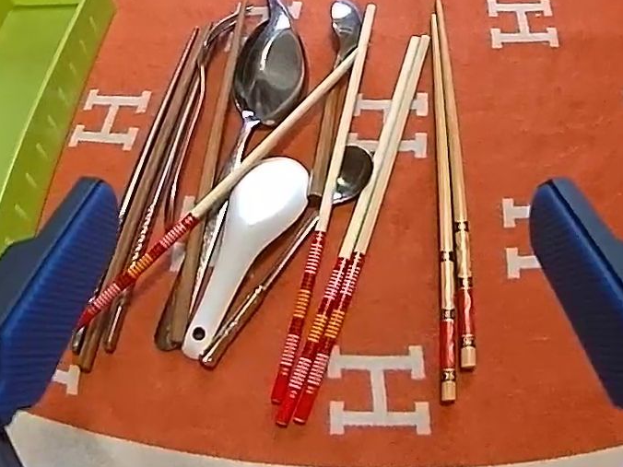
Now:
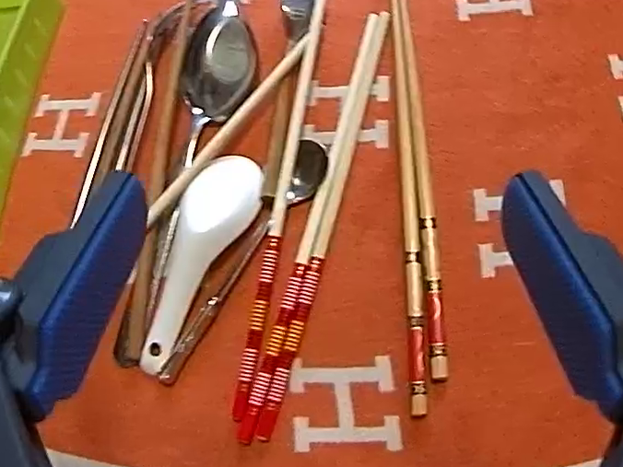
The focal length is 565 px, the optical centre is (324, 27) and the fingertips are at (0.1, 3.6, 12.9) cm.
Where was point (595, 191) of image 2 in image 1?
[609, 206]
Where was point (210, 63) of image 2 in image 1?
[264, 70]
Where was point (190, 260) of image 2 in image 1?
[237, 251]
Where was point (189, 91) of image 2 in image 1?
[241, 95]
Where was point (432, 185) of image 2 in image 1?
[466, 193]
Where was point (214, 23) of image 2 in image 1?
[267, 34]
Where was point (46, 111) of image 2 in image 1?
[94, 106]
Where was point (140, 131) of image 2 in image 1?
[190, 129]
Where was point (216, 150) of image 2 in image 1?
[265, 151]
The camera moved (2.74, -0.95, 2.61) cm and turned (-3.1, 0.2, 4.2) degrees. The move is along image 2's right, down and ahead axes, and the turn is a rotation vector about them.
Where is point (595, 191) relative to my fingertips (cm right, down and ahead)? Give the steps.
Match in image 1: (609, 206)
Lens distortion: too large to triangulate
Estimated depth: about 25.0 cm
Right of the camera: about 13.5 cm
Down from the camera: about 8.2 cm
From the fingertips = (right, down, depth) - fingertips = (13.5, 8.2, 25.0) - (0.1, 3.6, 12.9) = (13.4, 4.6, 12.1) cm
Would closing now pinch that exact spot? no
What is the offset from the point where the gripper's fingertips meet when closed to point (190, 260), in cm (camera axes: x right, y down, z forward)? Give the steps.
Match in image 1: (237, 251)
Lens distortion: too large to triangulate
Estimated depth: about 24.3 cm
Right of the camera: about -6.3 cm
Down from the camera: about 10.9 cm
From the fingertips = (right, down, depth) - fingertips = (-6.3, 10.9, 24.3) - (0.1, 3.6, 12.9) = (-6.4, 7.3, 11.4) cm
Would closing now pinch that exact spot? no
